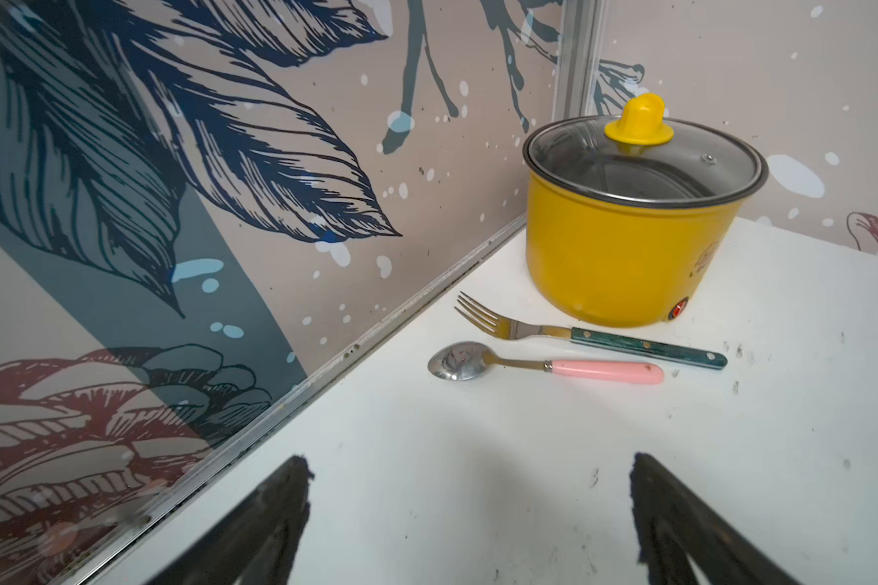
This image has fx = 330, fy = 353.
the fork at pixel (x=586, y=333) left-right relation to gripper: Right.
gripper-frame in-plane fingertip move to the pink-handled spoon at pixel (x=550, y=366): Right by 6.5 cm and down by 8.6 cm.
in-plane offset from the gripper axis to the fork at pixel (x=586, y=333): Right by 10.0 cm and down by 7.4 cm.
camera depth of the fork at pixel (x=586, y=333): 27.9 cm.
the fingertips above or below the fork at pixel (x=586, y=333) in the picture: Below.
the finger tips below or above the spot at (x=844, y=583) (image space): Above.
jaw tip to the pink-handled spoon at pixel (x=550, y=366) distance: 18.0 cm.
